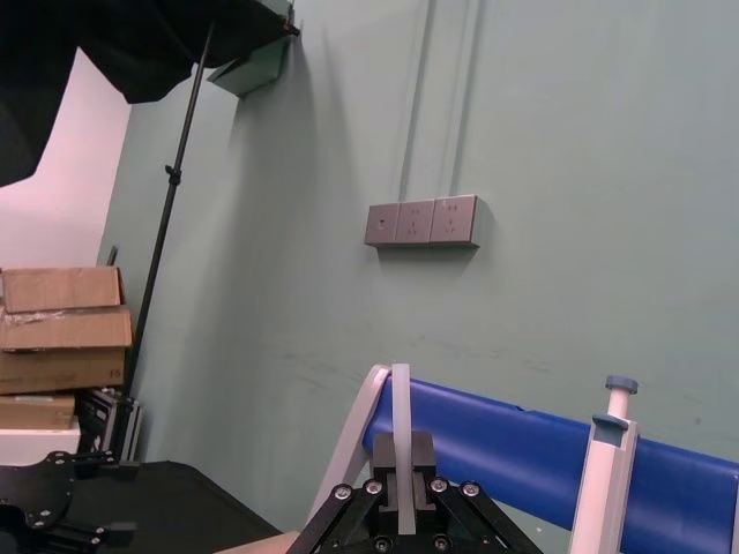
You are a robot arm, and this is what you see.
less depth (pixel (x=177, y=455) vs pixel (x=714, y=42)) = Pixel (x=714, y=42)
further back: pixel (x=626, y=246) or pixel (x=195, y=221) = Pixel (x=195, y=221)
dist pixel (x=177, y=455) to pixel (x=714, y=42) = 162.2 centimeters
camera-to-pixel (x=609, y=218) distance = 68.5 centimeters
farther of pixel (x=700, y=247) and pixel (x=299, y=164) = Pixel (x=299, y=164)
